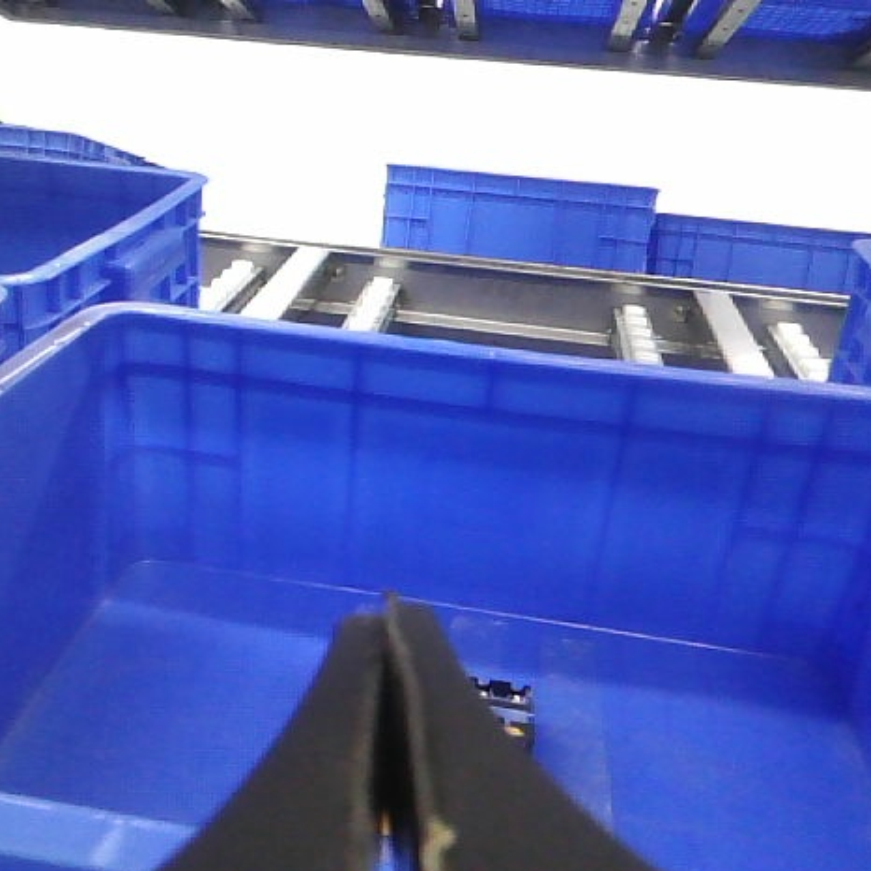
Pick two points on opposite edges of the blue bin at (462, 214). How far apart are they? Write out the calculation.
True size ≈ 41.2 cm
Edge pixels: (386, 207), (649, 230)
Size in pixels = √((649 − 386)² + (230 − 207)²) = 264 px
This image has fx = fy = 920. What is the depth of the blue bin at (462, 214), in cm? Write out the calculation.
Distance from the camera = focal length × true size / size in pixels = 920 × 41.2 / 264 = 143.6 cm
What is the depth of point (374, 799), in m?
0.08
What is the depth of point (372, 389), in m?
0.48
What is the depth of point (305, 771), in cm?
7.8
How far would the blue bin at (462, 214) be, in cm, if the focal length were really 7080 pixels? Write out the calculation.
Distance from the camera = focal length × true size / size in pixels = 7080 × 41.2 / 264 = 1104.9 cm
